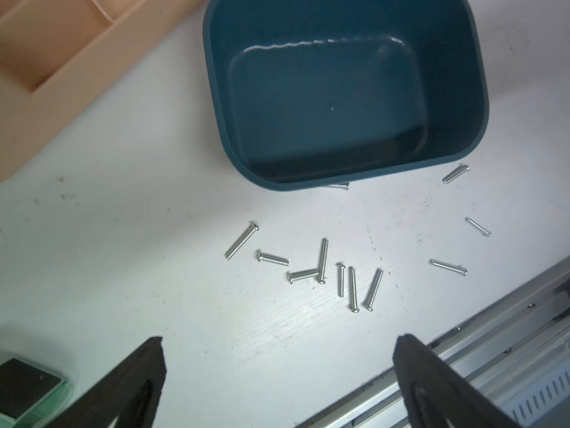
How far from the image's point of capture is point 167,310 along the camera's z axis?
0.23 metres

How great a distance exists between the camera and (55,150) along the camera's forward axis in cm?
21.8

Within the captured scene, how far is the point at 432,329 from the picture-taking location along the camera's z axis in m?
0.28

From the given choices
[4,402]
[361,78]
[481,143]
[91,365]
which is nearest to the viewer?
[4,402]

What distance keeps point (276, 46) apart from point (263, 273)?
22.3cm

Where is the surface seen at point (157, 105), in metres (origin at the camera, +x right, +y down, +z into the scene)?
(-0.126, -0.100, 0.234)

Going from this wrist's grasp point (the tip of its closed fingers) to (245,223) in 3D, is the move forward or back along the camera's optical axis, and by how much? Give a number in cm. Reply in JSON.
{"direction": "forward", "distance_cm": 15.0}

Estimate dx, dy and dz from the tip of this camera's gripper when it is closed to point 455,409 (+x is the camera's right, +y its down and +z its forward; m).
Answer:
(0.047, 0.000, -0.031)

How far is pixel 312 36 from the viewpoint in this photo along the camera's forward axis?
254mm

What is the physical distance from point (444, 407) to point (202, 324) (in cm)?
21.6

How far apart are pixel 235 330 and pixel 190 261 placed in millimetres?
79

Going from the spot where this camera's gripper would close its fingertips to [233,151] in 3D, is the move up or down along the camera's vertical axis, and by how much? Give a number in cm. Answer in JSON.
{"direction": "up", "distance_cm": 9.5}

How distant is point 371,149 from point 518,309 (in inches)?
10.35

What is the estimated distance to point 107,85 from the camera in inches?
8.65

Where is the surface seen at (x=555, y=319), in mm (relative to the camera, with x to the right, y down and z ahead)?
(343, 125, 308)

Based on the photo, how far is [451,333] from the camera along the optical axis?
28.4cm

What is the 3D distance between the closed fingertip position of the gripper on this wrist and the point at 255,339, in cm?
16.8

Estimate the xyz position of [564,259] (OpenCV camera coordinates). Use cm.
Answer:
(36.2, 5.5, 31.4)

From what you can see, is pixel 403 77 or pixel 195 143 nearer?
pixel 195 143

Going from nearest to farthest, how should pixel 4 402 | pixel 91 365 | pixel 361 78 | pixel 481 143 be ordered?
pixel 4 402 → pixel 91 365 → pixel 361 78 → pixel 481 143

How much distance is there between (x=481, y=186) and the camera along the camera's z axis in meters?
0.29

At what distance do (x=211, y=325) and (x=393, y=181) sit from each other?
244mm

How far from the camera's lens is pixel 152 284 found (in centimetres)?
23.0

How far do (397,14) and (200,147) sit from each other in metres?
0.24

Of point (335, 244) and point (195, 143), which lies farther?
point (335, 244)

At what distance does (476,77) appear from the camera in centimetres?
21.9
